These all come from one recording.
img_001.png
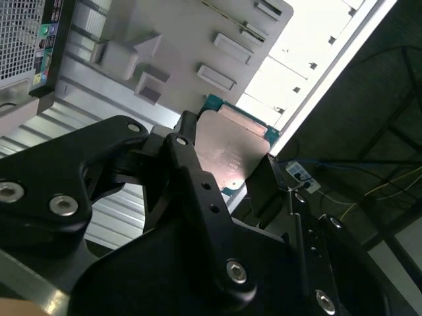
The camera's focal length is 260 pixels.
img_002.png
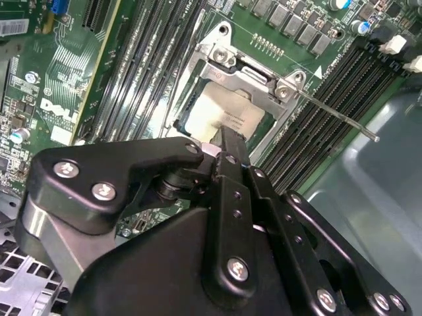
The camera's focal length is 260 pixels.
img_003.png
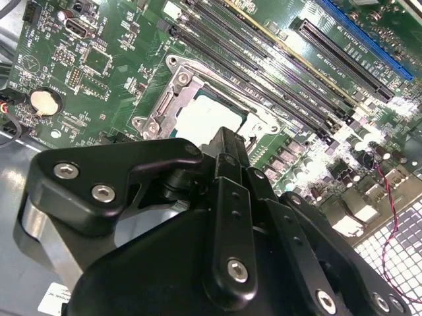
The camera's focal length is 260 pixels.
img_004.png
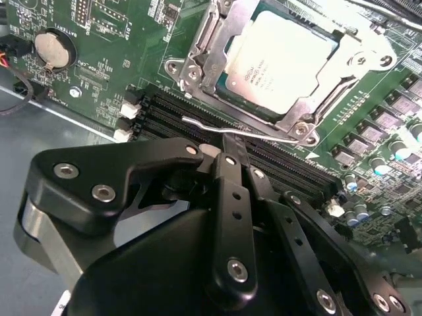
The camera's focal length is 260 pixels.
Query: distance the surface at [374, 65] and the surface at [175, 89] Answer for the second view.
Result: It comes to 13 centimetres.
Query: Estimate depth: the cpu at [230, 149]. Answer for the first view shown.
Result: Approximately 14 centimetres.
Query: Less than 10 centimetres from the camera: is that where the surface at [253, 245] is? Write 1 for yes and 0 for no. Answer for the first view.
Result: 1
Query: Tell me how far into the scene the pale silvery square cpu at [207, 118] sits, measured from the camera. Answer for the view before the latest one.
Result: 20 centimetres from the camera.
